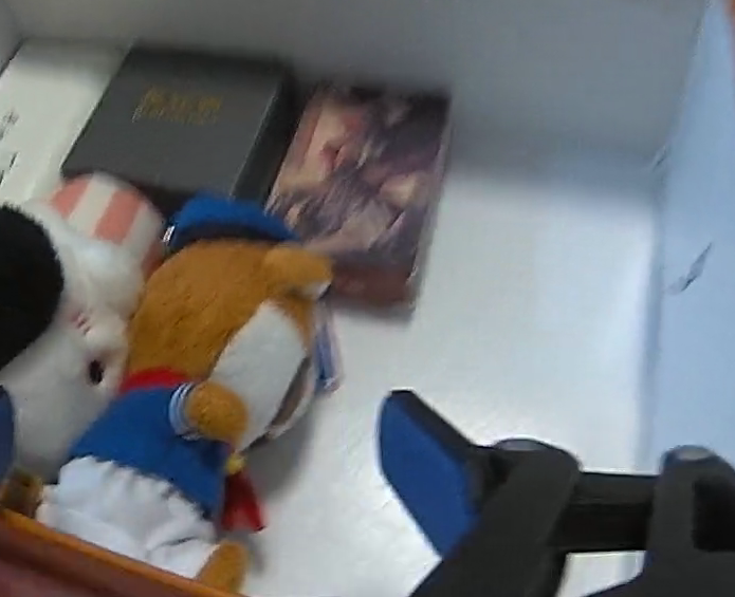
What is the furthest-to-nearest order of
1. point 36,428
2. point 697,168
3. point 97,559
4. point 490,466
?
1. point 697,168
2. point 36,428
3. point 97,559
4. point 490,466

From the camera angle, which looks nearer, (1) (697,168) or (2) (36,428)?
(2) (36,428)

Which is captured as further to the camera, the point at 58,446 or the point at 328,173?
the point at 328,173

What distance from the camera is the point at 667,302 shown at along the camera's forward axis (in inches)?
10.28

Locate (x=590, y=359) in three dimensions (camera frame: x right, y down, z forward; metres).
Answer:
(0.079, 0.022, 0.273)

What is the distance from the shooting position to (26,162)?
0.964 feet

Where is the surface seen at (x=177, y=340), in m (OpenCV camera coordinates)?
(-0.053, 0.012, 0.219)

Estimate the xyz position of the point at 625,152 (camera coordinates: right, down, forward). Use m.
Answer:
(0.108, -0.056, 0.311)

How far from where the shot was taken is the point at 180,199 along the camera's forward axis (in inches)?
10.99

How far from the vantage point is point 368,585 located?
23.7cm

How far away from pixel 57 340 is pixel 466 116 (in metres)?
0.19

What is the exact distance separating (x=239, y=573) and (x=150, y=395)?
5.4 centimetres

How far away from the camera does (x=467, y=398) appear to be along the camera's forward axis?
0.27m

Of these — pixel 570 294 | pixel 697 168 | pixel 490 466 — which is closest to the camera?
pixel 490 466

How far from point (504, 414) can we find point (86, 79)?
221 mm

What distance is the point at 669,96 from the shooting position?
279mm

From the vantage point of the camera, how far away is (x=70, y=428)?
212mm

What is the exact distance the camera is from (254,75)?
1.007 feet

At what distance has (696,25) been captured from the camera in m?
0.25

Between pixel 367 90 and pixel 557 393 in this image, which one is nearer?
pixel 557 393

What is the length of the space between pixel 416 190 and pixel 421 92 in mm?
49

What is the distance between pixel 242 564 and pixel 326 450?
63mm

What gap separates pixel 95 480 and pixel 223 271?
0.231 ft
